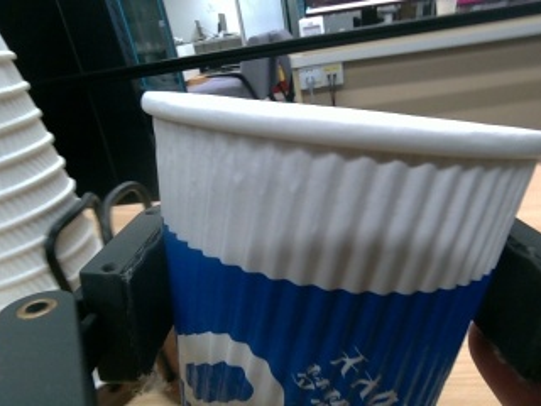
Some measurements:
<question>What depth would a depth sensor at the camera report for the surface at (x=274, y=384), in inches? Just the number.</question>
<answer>2.5</answer>
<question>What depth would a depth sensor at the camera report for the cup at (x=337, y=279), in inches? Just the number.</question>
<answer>2.2</answer>
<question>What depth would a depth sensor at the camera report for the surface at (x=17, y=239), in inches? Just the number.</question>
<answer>7.8</answer>
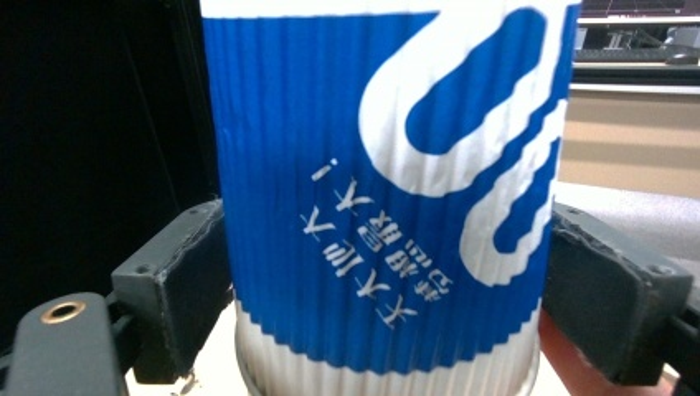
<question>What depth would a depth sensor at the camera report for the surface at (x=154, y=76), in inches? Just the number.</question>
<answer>43.7</answer>
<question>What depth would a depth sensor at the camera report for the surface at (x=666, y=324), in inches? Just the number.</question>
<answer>2.4</answer>
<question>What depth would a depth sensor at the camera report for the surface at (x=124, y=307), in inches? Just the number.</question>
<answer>2.6</answer>
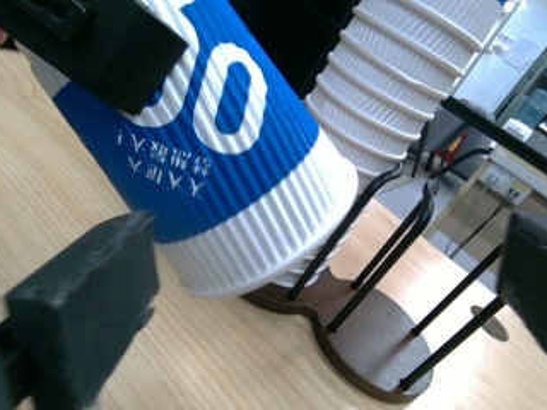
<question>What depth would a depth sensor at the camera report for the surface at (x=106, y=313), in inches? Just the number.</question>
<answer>2.9</answer>
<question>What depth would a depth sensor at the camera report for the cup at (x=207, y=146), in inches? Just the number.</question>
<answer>3.6</answer>
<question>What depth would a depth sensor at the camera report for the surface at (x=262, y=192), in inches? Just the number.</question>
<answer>3.8</answer>
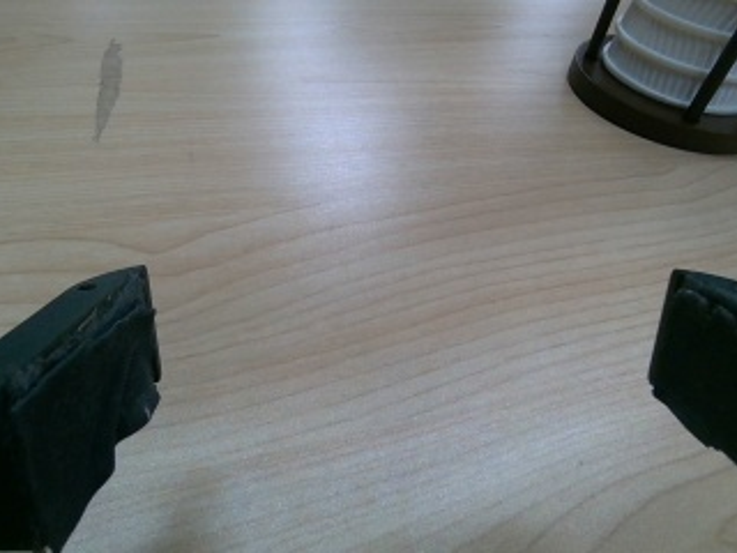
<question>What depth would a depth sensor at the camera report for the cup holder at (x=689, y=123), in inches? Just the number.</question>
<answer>9.2</answer>
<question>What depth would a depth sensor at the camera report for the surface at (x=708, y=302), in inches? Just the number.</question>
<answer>3.1</answer>
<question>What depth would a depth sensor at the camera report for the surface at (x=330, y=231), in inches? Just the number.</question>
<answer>6.8</answer>
